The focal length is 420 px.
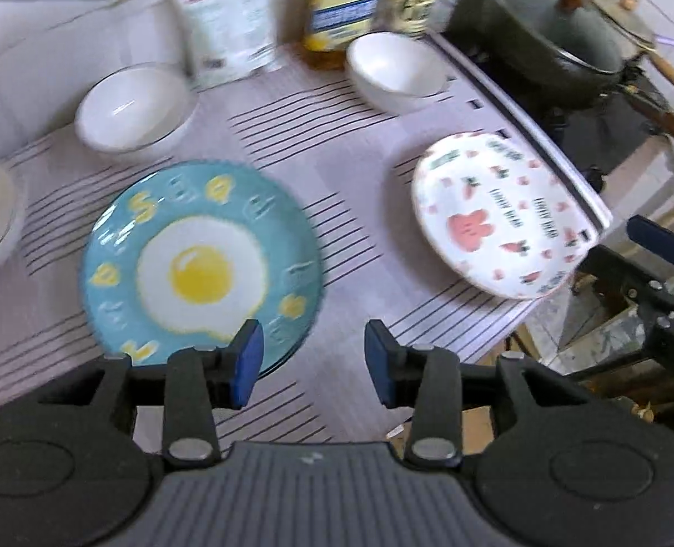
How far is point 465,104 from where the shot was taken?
50.7 cm

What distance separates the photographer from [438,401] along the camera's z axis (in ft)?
0.259

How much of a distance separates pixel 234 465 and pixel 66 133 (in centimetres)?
47.0

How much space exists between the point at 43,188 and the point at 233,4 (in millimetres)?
281

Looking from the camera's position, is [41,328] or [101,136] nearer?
[41,328]

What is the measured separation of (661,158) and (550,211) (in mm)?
869

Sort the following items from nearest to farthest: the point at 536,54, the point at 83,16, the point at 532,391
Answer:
the point at 532,391, the point at 83,16, the point at 536,54

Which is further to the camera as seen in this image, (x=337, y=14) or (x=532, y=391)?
(x=337, y=14)

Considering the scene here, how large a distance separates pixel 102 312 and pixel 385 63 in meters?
0.418

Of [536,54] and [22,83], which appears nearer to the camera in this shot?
[22,83]

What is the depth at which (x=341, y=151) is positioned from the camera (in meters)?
0.435

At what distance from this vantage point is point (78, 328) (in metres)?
0.315

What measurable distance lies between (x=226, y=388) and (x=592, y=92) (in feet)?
2.111

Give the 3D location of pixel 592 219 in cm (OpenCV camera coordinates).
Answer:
(34.0, -6.2, 47.6)

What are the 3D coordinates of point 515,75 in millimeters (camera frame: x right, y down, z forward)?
(276, -290, 538)

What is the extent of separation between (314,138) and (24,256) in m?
0.331

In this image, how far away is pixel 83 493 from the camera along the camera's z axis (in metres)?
0.046

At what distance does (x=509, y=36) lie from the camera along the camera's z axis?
499 mm

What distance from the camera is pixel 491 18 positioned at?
519 millimetres

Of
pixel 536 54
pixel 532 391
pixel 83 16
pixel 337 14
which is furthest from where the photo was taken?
pixel 536 54

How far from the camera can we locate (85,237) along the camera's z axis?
34.6 cm

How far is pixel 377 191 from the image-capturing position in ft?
1.387

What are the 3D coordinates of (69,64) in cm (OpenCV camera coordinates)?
(-28.2, -21.6, 33.3)
